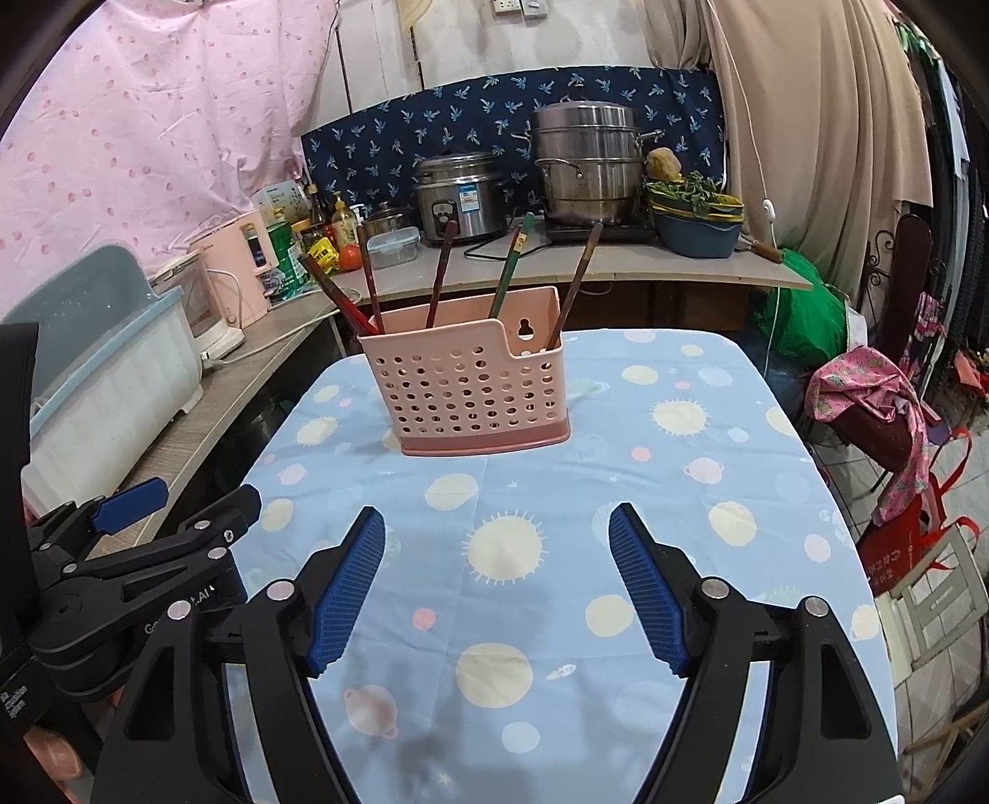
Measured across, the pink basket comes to 7 in.
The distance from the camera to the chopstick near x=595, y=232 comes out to 12 in.
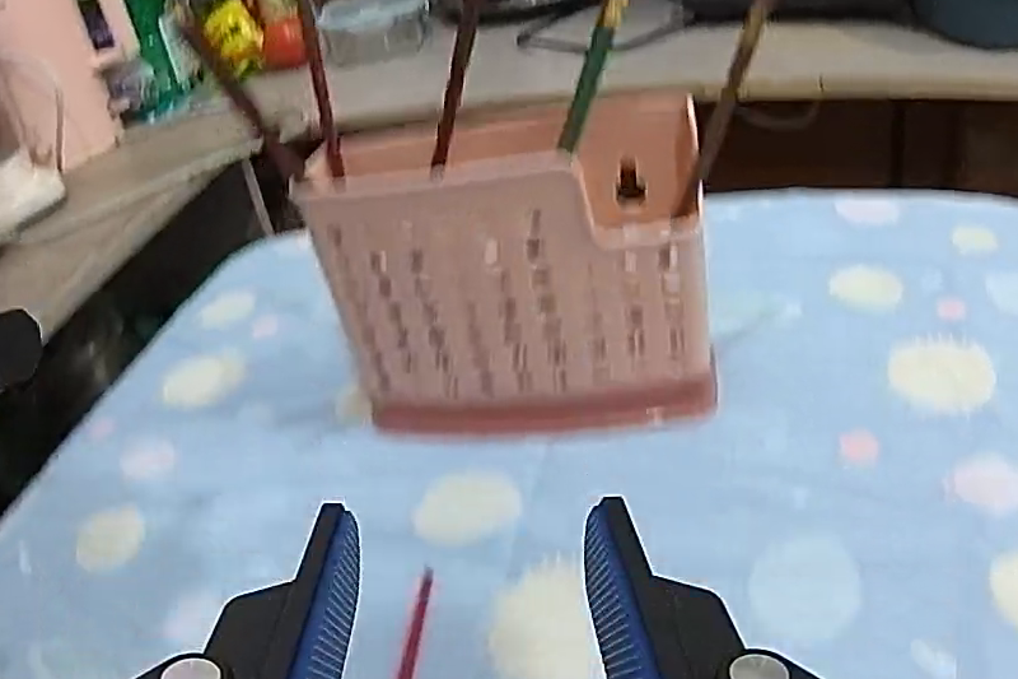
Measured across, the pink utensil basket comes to 7 in.
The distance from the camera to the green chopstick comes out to 14 in.
